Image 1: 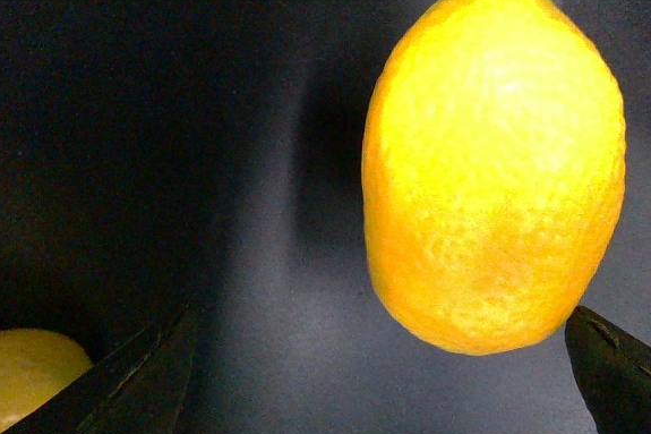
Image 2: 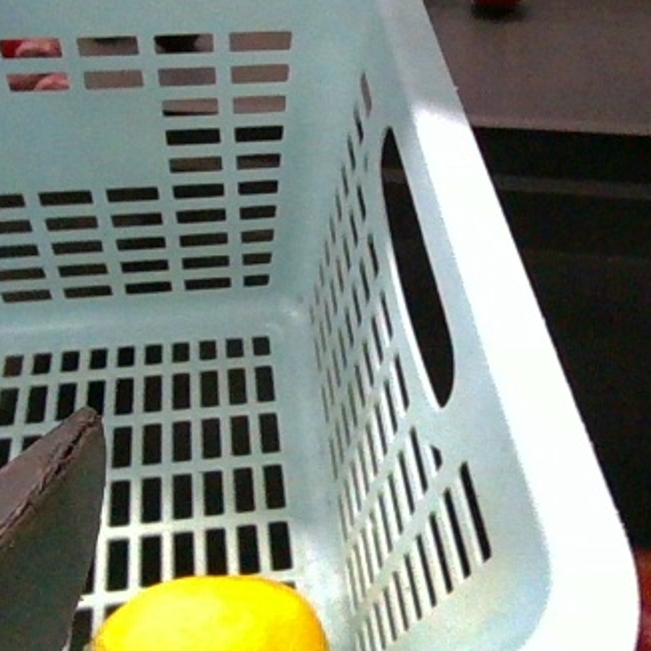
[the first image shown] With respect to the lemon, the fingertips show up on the left side of the frame.
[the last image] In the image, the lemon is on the left.
